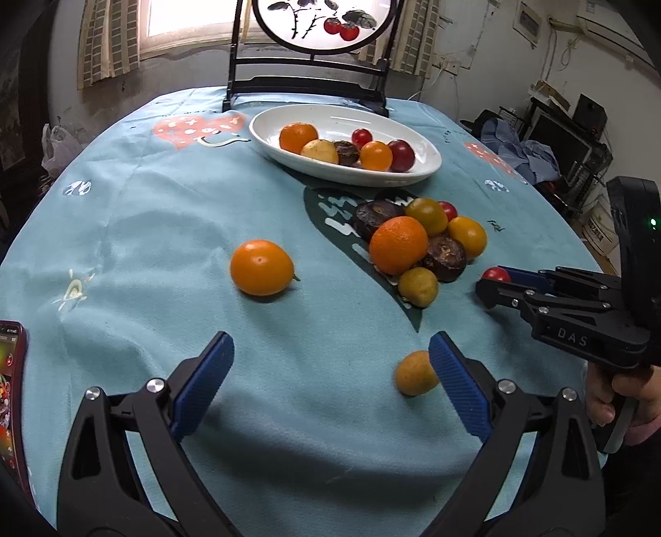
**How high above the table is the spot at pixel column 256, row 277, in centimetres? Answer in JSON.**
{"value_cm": 2.0}

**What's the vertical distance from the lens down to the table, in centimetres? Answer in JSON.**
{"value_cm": 13.8}

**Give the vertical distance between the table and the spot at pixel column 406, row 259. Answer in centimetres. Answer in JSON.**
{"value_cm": 2.2}

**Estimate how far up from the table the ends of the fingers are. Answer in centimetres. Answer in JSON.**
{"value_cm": 1.8}

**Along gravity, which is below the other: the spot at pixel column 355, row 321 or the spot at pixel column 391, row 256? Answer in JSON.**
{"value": "spot at pixel column 355, row 321"}

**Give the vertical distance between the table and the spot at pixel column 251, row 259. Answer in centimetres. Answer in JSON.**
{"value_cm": 2.6}

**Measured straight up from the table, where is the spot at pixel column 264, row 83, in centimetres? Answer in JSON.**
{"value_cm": 3.5}

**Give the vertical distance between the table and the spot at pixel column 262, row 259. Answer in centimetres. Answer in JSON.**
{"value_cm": 2.6}

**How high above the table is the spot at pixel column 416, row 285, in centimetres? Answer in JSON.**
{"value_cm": 1.6}

